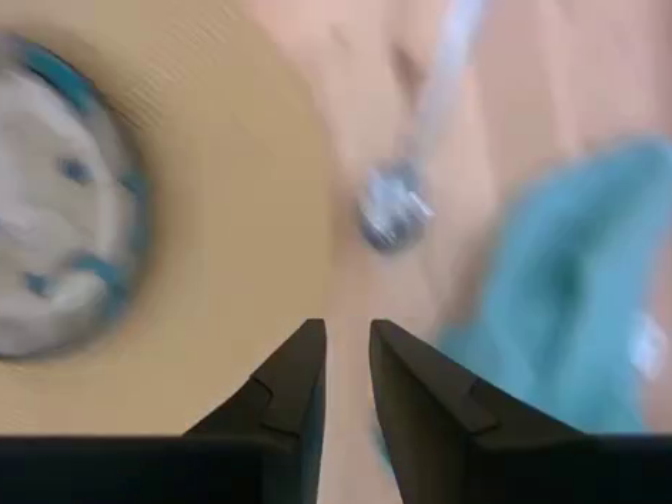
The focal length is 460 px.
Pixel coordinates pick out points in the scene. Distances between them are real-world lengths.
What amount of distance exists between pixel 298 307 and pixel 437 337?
0.10 meters

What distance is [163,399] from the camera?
324mm

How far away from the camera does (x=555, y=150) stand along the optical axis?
293 mm

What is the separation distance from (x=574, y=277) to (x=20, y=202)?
0.36 m

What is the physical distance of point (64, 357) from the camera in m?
0.32

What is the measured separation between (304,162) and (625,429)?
0.826 feet

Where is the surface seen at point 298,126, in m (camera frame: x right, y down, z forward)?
(-0.024, -0.080, 0.294)

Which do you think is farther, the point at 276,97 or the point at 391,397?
the point at 276,97

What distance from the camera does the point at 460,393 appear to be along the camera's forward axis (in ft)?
0.23

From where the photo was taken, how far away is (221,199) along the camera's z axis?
30.2 cm

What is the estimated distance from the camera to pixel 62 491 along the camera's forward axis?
1.31 inches

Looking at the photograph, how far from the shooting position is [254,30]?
287 millimetres

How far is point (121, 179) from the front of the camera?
28.9cm

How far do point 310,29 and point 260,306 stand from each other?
181 millimetres

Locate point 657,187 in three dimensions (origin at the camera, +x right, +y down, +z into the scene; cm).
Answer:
(18.4, -3.7, 27.9)

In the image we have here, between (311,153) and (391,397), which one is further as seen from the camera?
(311,153)

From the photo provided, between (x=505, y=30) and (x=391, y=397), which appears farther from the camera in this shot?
(x=505, y=30)

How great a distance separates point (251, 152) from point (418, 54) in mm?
119

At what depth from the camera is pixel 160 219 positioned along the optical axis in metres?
0.30

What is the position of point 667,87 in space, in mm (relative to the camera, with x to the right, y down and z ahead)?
(194, -97, 286)

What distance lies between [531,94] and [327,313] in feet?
0.61
